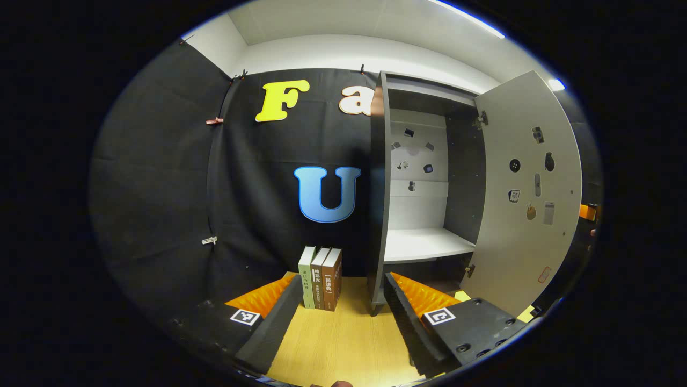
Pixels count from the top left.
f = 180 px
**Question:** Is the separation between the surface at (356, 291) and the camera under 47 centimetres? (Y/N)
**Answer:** N

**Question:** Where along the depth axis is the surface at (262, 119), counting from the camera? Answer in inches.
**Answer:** 30.3 inches

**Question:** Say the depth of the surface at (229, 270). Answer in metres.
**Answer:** 0.711 metres

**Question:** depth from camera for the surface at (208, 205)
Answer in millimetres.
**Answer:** 651 millimetres

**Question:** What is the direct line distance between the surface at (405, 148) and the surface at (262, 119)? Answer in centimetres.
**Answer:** 75.3 centimetres

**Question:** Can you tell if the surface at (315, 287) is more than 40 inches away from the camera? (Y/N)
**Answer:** N

